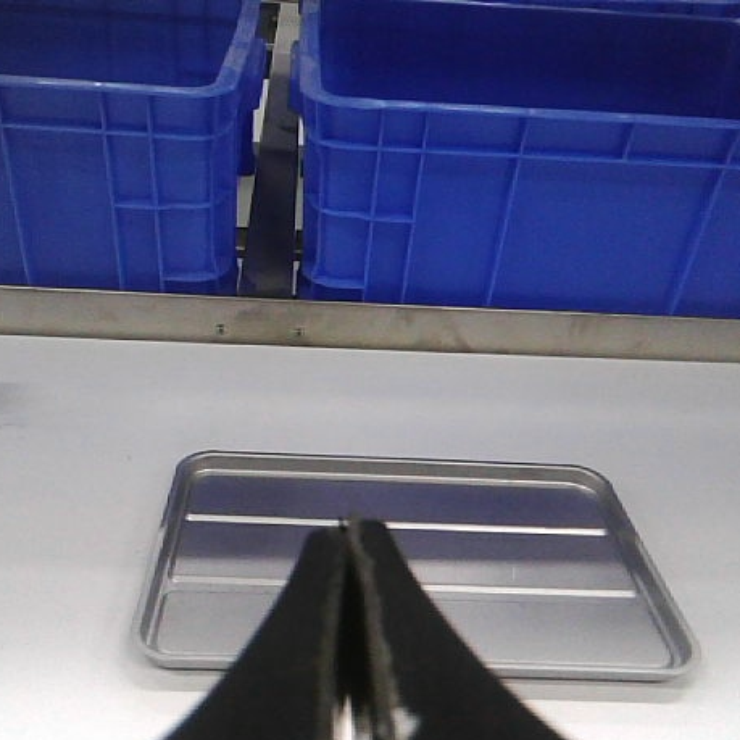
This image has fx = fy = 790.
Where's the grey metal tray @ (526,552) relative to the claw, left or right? Right
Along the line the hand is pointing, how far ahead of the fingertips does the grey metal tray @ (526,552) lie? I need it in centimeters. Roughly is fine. Approximately 24 centimeters
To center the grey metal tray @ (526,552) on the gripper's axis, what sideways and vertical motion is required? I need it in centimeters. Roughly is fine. Right 9 centimeters, down 15 centimeters
